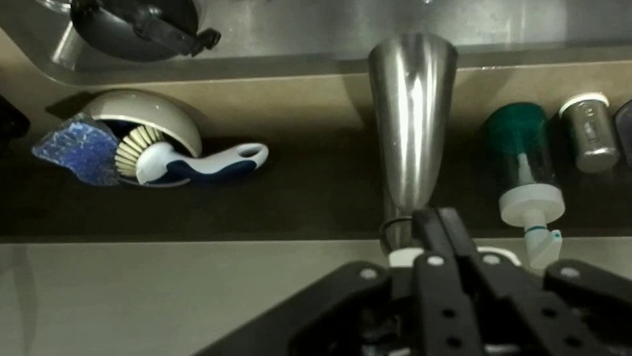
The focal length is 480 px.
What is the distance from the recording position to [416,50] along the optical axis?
0.251 m

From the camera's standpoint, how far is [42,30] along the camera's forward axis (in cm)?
50.0

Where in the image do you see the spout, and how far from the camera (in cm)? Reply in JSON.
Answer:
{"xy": [414, 116], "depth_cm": 26.5}

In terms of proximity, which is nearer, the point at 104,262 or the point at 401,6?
the point at 401,6

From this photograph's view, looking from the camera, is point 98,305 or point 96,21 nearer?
point 96,21

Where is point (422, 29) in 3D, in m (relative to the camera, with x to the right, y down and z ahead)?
(0.108, -0.150, 0.489)

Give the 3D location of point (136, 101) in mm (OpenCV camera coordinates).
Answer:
(-183, -79, 514)

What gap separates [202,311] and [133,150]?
196 millimetres

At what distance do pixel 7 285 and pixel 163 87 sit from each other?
322 mm

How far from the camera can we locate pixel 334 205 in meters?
0.561

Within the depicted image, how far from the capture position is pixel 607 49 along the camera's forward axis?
0.442m

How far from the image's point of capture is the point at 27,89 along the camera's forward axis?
52.9 centimetres

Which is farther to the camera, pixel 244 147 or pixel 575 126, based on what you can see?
pixel 244 147

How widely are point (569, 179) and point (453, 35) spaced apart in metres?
0.190

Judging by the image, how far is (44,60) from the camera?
0.509 m

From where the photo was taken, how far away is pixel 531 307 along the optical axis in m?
0.096

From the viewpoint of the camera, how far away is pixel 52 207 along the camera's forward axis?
2.064 feet

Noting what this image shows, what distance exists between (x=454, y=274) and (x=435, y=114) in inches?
6.45
